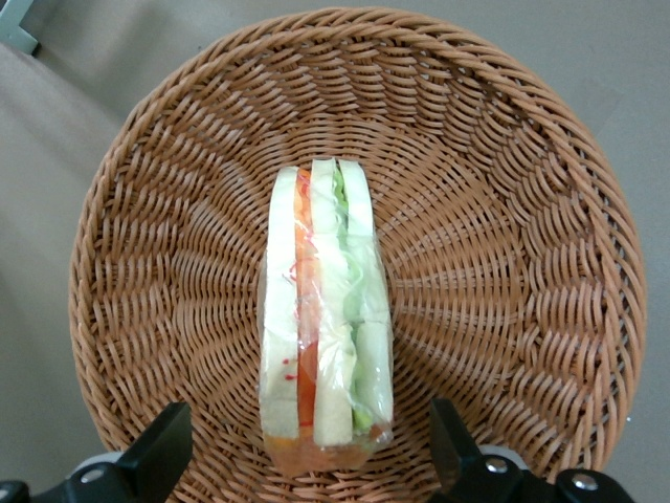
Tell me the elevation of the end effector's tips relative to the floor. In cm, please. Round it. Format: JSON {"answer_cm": 9}
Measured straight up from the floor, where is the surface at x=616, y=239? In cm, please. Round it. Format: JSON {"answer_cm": 6}
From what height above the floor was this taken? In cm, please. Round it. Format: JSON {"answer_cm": 25}
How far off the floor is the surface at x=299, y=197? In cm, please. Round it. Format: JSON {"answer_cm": 6}
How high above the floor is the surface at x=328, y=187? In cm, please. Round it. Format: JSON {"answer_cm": 5}
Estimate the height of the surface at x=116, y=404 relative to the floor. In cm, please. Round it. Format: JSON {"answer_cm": 5}
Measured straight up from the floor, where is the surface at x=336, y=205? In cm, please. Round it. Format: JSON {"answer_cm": 6}
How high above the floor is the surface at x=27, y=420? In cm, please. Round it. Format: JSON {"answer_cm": 0}
